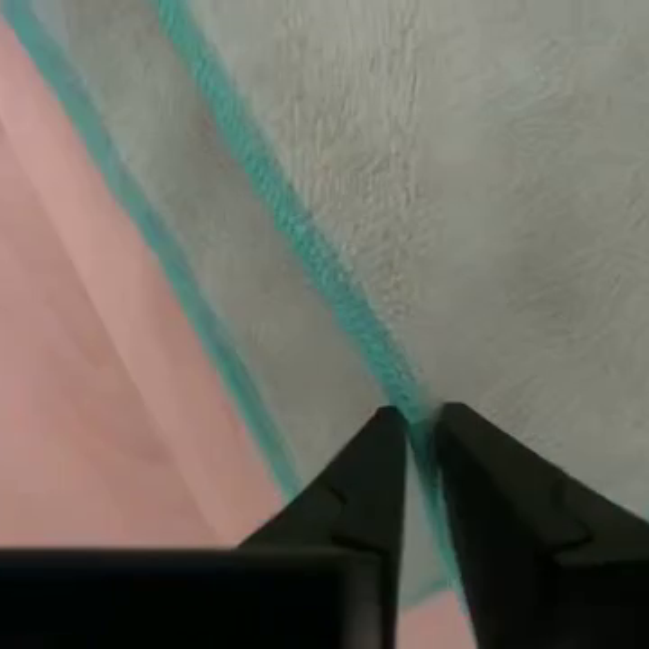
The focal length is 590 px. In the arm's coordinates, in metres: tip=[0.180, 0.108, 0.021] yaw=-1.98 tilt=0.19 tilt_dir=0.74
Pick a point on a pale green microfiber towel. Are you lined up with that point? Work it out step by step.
Pale green microfiber towel: pixel (559, 210)
Going straight down, the gripper lands at: (432, 362)
Error right in the image ≈ 0.028 m
Error up in the image ≈ 0.037 m
Image right, in the arm's axes = (cos(yaw), sin(yaw)) = (cos(-1.98), sin(-1.98)) = (-0.398, -0.917)
Image up, in the arm's axes = (-sin(yaw), cos(yaw)) = (0.917, -0.398)
Move = error right × image right + error up × image up = 0.028 × (-0.398, -0.917) + 0.037 × (0.917, -0.398) = (0.023, -0.040) m
Target = tip + move = (0.180, 0.108) + (0.023, -0.040) = (0.203, 0.068) m
Distance to move = √(0.023² + (-0.040)²) = 0.046 m
Lined up (within 0.02 m)? 0.046 ≥ 0.02, so no
